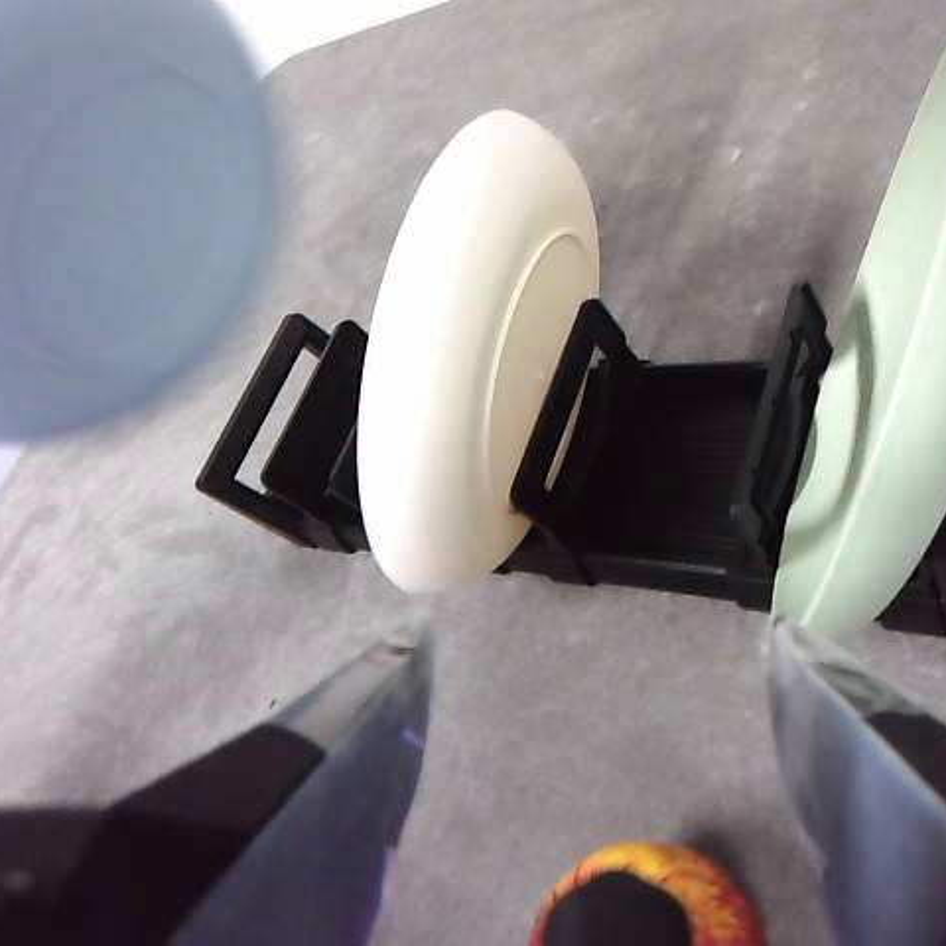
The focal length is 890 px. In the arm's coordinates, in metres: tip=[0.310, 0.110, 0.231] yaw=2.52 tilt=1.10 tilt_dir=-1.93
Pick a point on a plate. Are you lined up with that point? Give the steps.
Plate: at (493, 267)
Spot straight below the gripper: (906, 925)
Error right in the picture ~ -0.063 m
Error up in the picture ~ 0.172 m
Picture right, in the arm's axes = (cos(yaw), sin(yaw)) = (cos(2.52), sin(2.52)) = (-0.813, 0.582)
Picture up, in the arm's axes = (-sin(yaw), cos(yaw)) = (-0.582, -0.813)
Move = error right * picture right + error up * picture up = -0.063 * (-0.813, 0.582) + 0.172 * (-0.582, -0.813) = (-0.049, -0.177) m
New position = tip + move = (0.310, 0.110) + (-0.049, -0.177) = (0.261, -0.067) m
Length of the move = sqrt((-0.049)**2 + (-0.177)**2) = 0.184 m
Lined up (within 0.02 m)? 0.184 >= 0.02, so no
